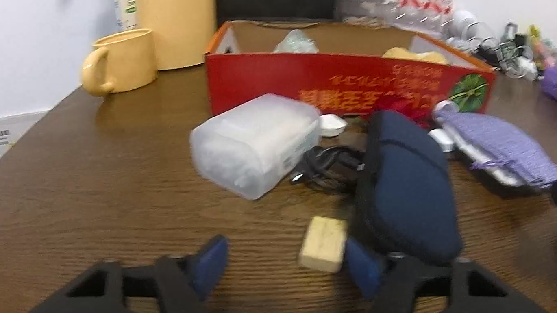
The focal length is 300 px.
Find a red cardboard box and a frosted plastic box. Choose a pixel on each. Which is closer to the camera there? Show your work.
Red cardboard box: at (342, 79), depth ~ 28.3 cm
Frosted plastic box: at (250, 146), depth ~ 19.1 cm
Comparison: 19.1 < 28.3
Answer: frosted plastic box
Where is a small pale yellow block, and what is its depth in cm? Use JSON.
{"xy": [322, 250], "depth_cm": 15.8}
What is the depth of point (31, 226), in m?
0.170
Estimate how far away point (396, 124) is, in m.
0.215
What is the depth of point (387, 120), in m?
0.219
